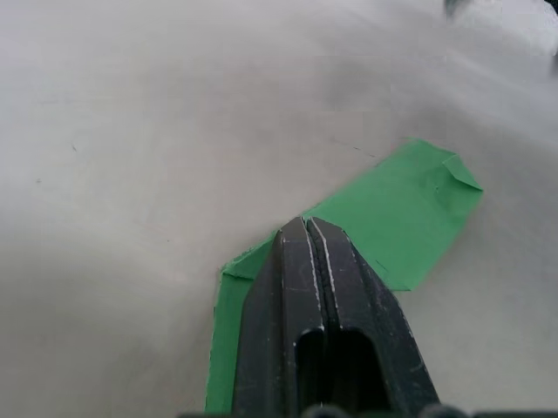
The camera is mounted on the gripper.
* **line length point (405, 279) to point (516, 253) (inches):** 2.2
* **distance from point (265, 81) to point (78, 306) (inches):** 4.5
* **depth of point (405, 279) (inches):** 4.2
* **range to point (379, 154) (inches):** 5.6
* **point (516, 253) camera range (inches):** 5.1
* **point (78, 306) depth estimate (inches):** 3.1
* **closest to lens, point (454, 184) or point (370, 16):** point (454, 184)
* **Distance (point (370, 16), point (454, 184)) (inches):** 5.9
